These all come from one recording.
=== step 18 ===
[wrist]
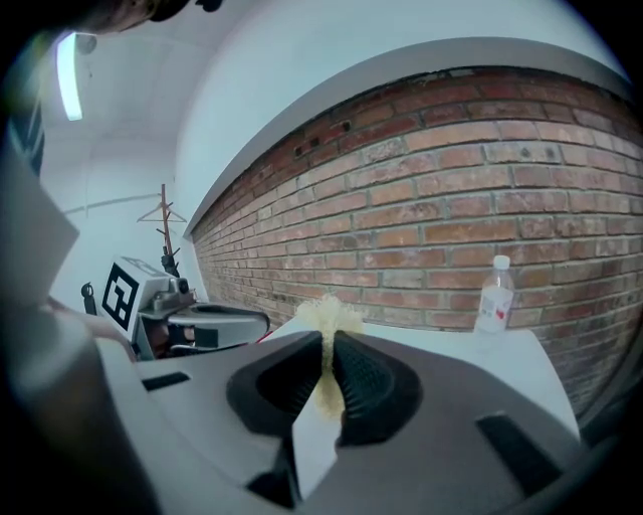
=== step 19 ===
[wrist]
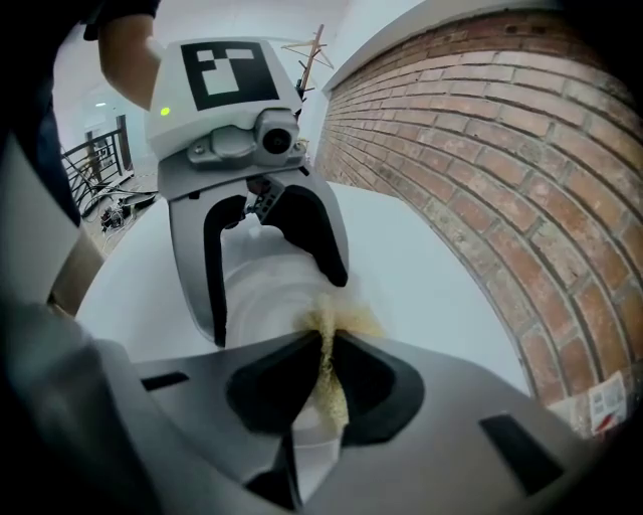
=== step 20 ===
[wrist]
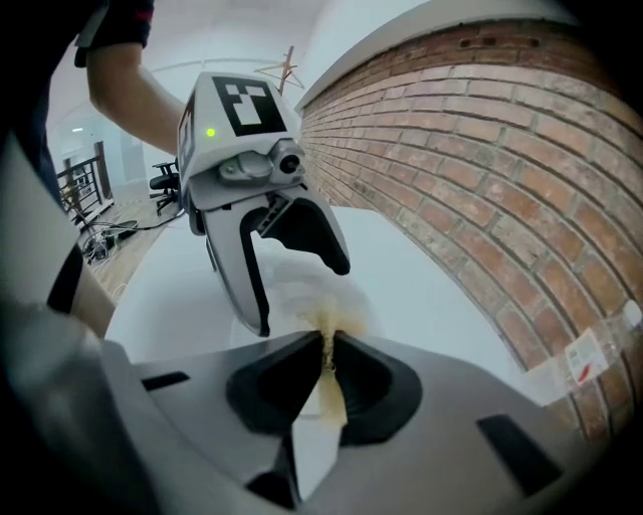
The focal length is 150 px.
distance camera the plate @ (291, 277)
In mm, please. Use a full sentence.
Looking through the camera, the plate @ (291, 277) is about 212 mm away.
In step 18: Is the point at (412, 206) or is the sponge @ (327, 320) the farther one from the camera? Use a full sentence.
Between the point at (412, 206) and the sponge @ (327, 320), the object deeper in the scene is the point at (412, 206).
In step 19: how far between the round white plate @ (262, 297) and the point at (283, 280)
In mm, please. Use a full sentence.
From the round white plate @ (262, 297) to the point at (283, 280) it is 25 mm.
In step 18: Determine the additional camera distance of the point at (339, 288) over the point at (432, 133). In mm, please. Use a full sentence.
The difference in camera distance, the point at (339, 288) minus the point at (432, 133), is 259 mm.
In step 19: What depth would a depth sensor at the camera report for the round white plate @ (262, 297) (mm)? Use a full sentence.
The camera is separated from the round white plate @ (262, 297) by 125 mm.
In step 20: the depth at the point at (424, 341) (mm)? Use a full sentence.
The image puts the point at (424, 341) at a depth of 169 mm.
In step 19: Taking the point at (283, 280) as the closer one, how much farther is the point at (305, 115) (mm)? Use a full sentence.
Subtracting the depth of the point at (283, 280) from that of the point at (305, 115) gives 1650 mm.
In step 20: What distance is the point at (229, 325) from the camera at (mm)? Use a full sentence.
The depth of the point at (229, 325) is 139 mm.
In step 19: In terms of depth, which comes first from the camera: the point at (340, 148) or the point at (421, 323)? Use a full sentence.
Looking at the point at (340, 148) and the point at (421, 323), what sits nearer the lens is the point at (421, 323).
